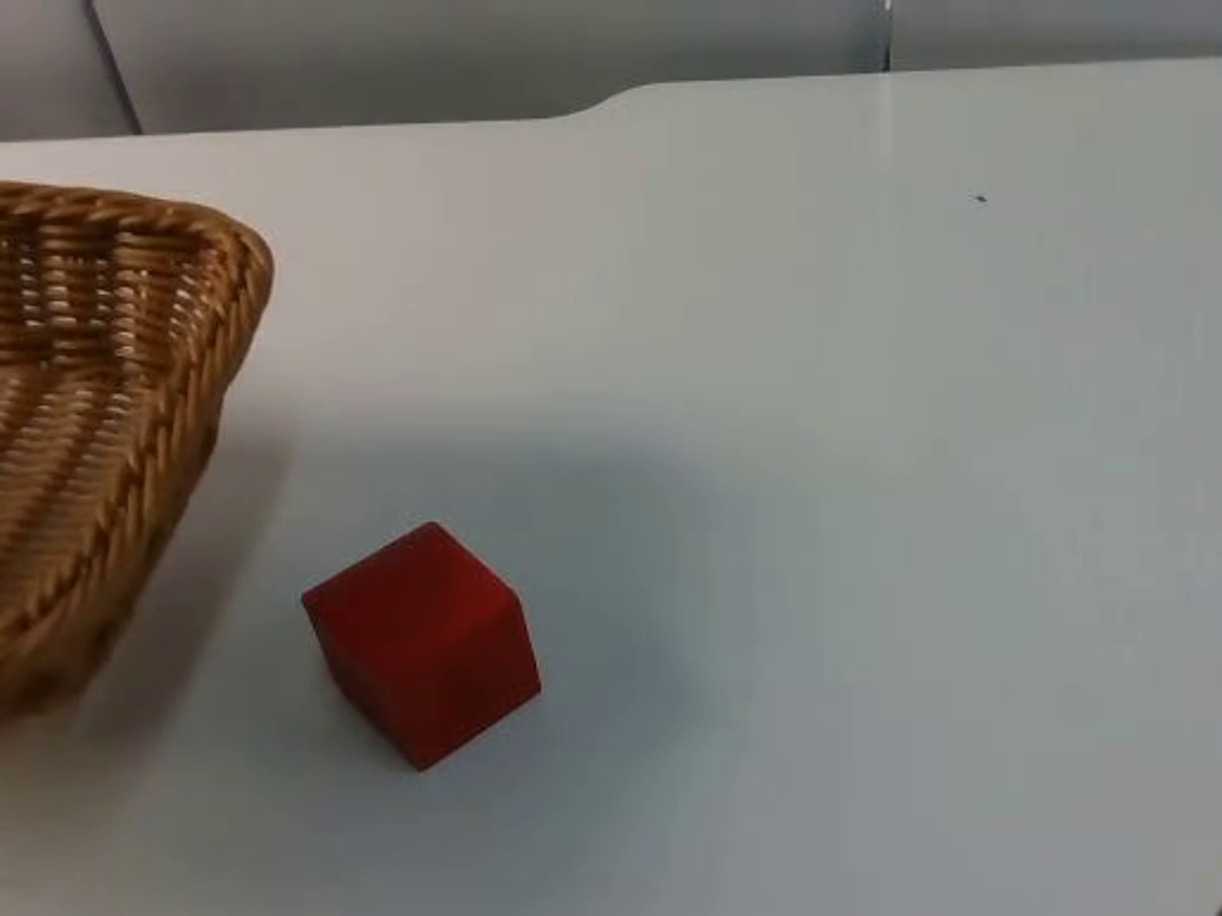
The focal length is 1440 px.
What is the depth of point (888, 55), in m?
0.81
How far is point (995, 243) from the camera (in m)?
0.67
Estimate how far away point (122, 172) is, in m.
0.73
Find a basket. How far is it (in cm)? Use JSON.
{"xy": [134, 295], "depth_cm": 53.5}
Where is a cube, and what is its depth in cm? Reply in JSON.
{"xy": [418, 627], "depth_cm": 44.7}
